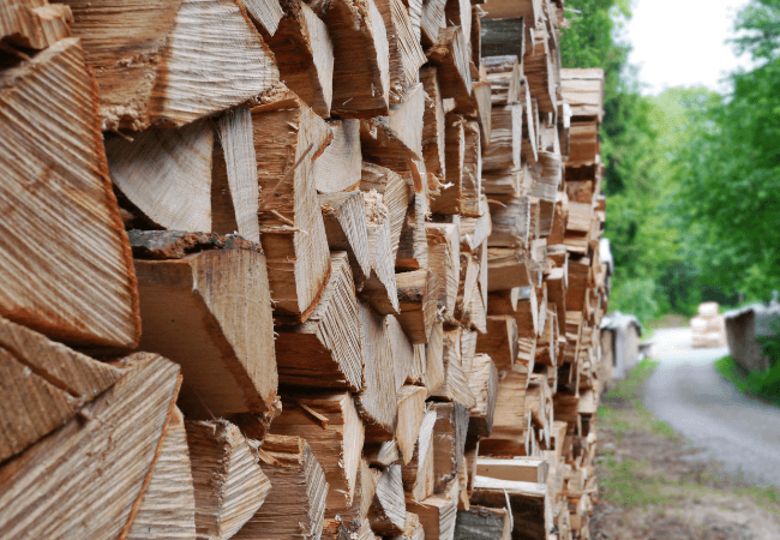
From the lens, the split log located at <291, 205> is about 88.8 centimetres away.
